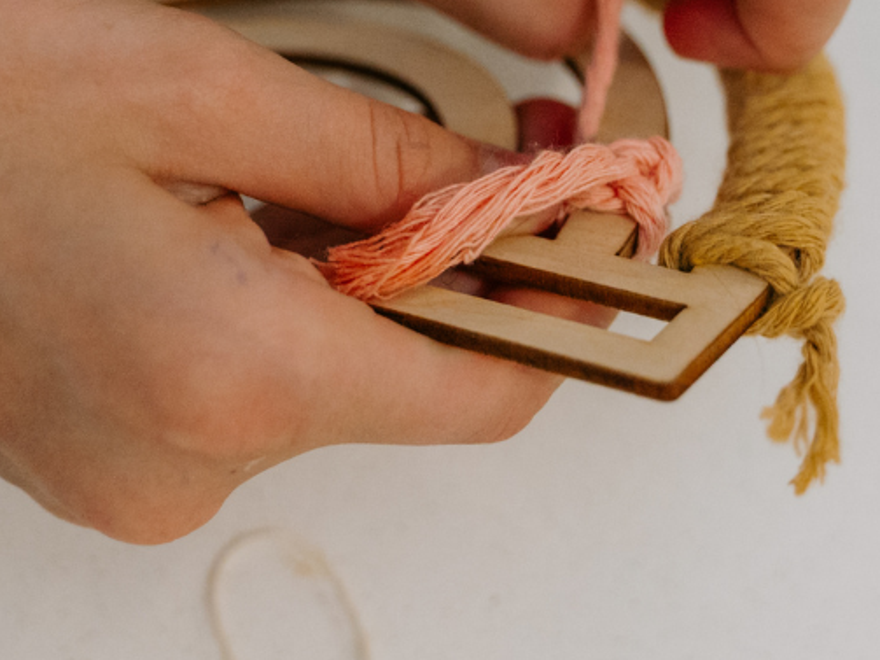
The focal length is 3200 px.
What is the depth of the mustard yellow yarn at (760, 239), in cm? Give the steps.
Edges: (802, 67), (802, 493)
Actual size: about 6.1 cm
Size in the image = 493 - 67 = 426 px
Distance from the camera = focal length * actual size / size in the image = 3200 * 6.1 / 426 = 45.8 cm
